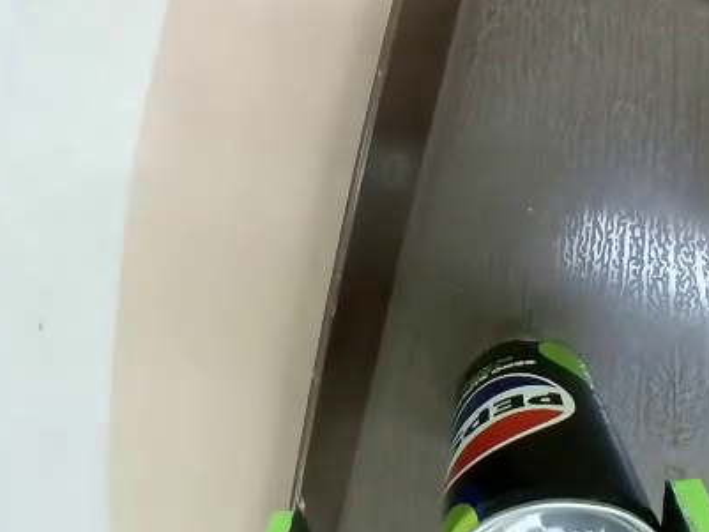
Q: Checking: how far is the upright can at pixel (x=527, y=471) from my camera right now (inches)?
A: 4.9
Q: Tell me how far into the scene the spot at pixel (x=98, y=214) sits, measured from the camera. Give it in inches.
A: 9.8
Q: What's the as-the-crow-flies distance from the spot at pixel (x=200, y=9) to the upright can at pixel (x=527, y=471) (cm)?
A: 19.6
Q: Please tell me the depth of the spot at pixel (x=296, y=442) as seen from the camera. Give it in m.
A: 0.253
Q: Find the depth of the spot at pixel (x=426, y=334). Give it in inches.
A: 9.1
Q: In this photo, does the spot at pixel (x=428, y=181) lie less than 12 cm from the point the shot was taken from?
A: No
